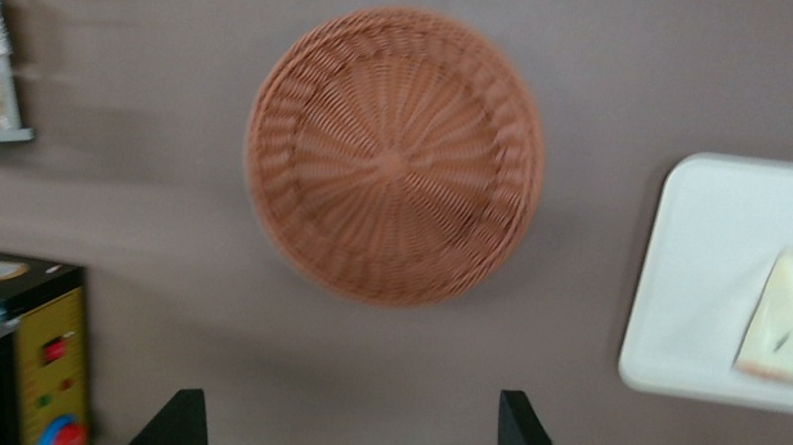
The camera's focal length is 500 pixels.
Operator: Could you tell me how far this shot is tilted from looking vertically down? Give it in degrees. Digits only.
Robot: 14
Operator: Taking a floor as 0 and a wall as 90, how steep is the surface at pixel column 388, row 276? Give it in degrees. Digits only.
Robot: 51
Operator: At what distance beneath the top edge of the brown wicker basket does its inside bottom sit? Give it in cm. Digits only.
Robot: 4.7
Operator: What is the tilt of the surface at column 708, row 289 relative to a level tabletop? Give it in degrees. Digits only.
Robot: 0
